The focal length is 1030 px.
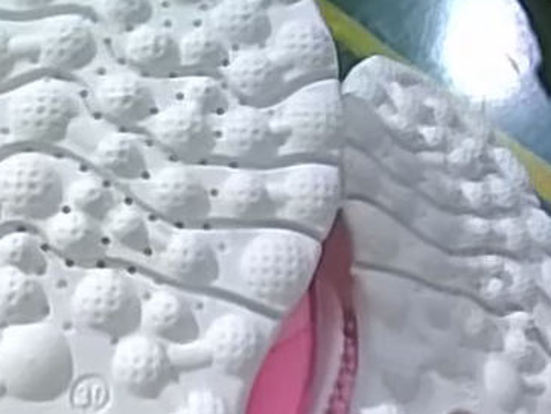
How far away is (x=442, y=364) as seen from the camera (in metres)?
0.260

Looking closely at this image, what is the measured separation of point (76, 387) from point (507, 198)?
6.00 inches

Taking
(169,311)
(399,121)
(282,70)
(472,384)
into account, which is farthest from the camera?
(399,121)

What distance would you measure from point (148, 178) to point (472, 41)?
0.509m

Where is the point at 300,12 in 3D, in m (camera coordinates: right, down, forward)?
(0.006, -0.046, 0.243)

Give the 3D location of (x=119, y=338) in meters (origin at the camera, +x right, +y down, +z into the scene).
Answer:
(-0.031, 0.027, 0.214)

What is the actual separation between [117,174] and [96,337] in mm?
34

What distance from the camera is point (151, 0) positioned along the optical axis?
235 mm

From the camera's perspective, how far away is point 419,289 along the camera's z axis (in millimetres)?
266

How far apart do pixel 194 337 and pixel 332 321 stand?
0.059m

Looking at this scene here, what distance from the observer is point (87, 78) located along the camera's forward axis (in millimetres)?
227

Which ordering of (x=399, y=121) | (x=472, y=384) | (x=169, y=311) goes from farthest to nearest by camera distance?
(x=399, y=121) > (x=472, y=384) > (x=169, y=311)

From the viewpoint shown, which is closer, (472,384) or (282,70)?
(282,70)

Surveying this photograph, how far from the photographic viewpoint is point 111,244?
217mm

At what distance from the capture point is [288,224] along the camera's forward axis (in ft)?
0.741

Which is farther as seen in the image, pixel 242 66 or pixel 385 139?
pixel 385 139

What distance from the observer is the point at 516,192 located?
1.033 feet

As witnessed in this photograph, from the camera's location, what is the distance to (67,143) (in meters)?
0.221

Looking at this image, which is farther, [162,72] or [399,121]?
[399,121]

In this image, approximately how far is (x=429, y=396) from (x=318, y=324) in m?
0.036

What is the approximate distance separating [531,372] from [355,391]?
0.057 metres

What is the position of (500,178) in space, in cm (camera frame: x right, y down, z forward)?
(6.9, -0.9, 31.4)

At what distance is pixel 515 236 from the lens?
0.299 metres
